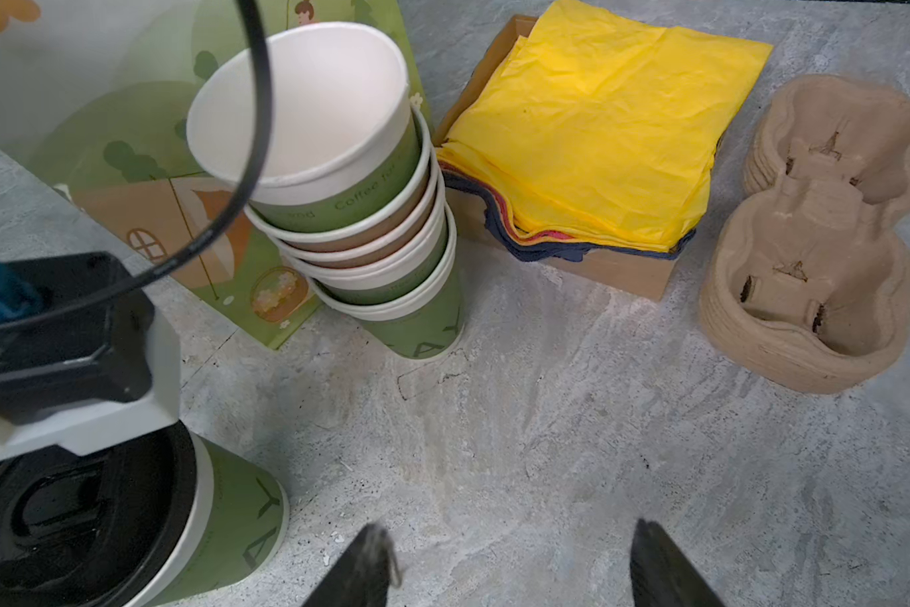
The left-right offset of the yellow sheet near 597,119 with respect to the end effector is 78 millimeters to the right.
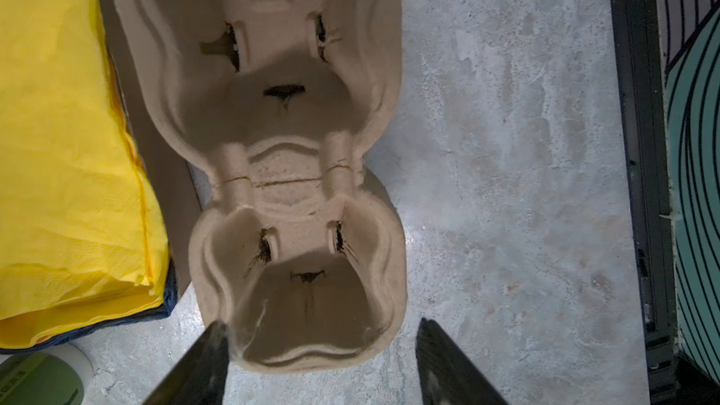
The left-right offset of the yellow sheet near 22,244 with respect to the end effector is 172 millimeters to the left.
